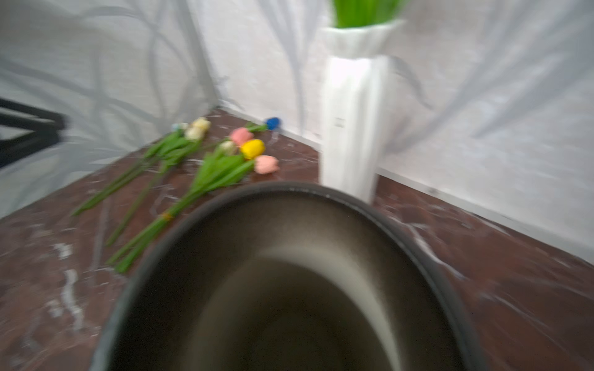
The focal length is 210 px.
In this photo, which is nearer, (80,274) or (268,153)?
(80,274)

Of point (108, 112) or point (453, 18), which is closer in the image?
point (453, 18)

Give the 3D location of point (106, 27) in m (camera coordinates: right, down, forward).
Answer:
(-0.445, -0.365, 0.508)

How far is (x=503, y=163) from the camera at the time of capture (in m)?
0.304

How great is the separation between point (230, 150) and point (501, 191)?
1.576ft

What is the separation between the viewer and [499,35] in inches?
9.69

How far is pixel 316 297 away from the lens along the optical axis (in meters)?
0.119

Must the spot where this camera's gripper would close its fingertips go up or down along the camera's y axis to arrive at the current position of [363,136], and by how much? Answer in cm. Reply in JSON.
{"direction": "up", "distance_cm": 10.5}

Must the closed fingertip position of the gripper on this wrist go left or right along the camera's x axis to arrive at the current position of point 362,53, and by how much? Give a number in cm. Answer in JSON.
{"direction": "right", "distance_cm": 7.0}

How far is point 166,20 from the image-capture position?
584 millimetres

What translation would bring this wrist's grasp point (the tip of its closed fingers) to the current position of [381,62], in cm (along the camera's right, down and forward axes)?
(9.1, -16.4, 10.9)

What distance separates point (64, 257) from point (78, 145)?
340 mm

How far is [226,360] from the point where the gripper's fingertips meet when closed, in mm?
45

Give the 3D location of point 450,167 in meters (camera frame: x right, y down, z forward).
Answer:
(0.274, -0.031, 0.355)

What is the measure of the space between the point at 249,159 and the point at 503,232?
0.429 metres

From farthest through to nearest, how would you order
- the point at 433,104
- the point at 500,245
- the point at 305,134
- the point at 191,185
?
the point at 305,134 → the point at 191,185 → the point at 433,104 → the point at 500,245

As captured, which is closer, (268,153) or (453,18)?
(453,18)

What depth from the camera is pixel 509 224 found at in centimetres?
31.7

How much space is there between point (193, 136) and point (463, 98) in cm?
55.6

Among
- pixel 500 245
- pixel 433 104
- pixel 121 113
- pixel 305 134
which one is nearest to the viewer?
pixel 500 245

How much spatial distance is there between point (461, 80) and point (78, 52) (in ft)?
2.552

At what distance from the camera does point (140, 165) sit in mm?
520

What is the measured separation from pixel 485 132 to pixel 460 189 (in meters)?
0.099

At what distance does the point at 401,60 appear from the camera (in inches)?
12.77

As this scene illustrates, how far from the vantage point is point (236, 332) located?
0.113 meters

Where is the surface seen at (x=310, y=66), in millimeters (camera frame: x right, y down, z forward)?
(44, -237, 438)

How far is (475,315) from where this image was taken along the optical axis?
9.23 inches
